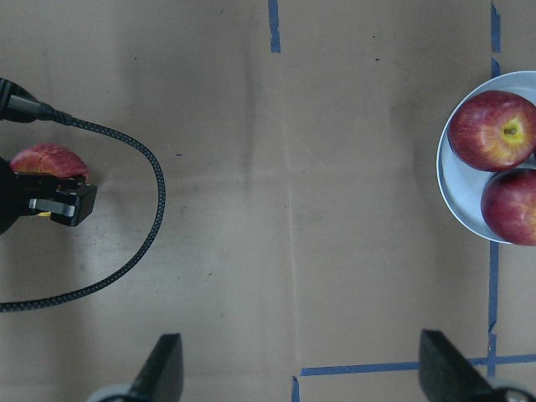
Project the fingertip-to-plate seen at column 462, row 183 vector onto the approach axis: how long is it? 27.2 centimetres
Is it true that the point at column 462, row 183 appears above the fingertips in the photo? yes
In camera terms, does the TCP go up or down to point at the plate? up
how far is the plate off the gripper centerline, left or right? 20.0 centimetres right
